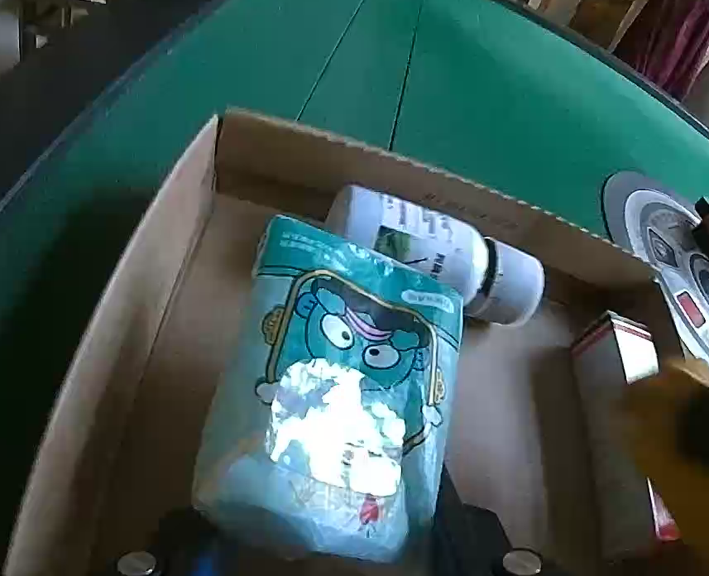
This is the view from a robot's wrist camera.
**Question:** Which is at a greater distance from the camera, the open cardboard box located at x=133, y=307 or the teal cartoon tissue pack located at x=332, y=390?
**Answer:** the open cardboard box

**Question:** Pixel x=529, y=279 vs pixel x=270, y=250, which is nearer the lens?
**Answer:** pixel x=270, y=250

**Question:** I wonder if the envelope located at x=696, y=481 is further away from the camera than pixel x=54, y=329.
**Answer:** no

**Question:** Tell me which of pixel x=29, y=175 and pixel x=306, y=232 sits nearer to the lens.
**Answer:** pixel x=306, y=232

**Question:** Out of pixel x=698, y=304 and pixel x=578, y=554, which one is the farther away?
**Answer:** pixel x=698, y=304

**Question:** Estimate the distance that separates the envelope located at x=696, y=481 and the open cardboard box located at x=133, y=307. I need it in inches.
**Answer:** 6.4 in

